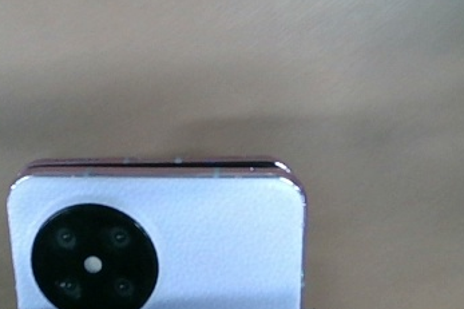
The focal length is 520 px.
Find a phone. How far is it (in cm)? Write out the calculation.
Position in the image: (157, 276)
Edges: (18, 307), (301, 307)
Size in pixels = 301 - 18 = 283 px
Physical size: about 7.1 cm
Distance from the camera = focal length * physical size / size in pixels = 520 * 7.1 / 283 = 13.0 cm
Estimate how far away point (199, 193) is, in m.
0.12
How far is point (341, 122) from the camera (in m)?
0.19
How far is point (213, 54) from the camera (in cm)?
18.7
